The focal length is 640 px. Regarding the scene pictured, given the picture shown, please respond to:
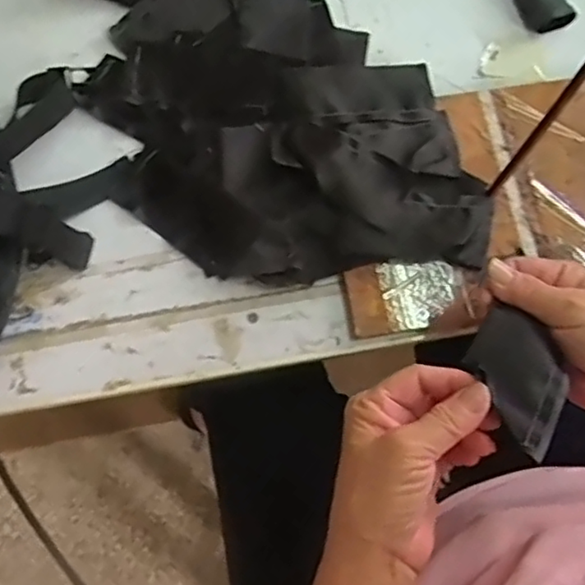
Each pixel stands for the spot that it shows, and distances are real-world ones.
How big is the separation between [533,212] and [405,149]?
0.106 meters

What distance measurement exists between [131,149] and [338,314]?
204mm

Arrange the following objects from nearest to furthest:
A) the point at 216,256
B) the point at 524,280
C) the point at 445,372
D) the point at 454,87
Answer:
the point at 445,372 < the point at 524,280 < the point at 216,256 < the point at 454,87

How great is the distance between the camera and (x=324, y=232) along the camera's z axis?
1.503ft

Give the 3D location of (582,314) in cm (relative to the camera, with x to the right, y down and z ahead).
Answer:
(16.5, 1.2, 37.5)

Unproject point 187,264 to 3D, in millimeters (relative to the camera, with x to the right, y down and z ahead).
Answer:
(-77, -20, 469)

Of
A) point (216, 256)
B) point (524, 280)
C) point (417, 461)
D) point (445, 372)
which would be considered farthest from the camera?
point (216, 256)

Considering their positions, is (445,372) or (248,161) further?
(248,161)

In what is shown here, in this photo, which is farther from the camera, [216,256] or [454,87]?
[454,87]

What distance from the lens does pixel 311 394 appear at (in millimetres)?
569

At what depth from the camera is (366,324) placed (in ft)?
1.494

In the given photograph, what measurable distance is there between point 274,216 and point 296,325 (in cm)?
8.1

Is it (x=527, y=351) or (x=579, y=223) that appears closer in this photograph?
(x=527, y=351)

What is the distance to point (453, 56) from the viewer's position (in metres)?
0.518

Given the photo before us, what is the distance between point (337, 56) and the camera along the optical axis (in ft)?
1.646

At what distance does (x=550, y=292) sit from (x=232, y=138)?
248mm

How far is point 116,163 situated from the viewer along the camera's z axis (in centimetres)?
48.5

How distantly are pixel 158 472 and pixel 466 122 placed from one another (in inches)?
34.42

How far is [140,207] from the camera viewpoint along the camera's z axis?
0.473 m

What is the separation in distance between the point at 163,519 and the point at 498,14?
962mm

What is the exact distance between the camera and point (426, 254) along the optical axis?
460 millimetres

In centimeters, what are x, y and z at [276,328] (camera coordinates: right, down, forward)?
(-1.2, 2.5, 46.3)

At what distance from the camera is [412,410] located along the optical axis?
357 millimetres
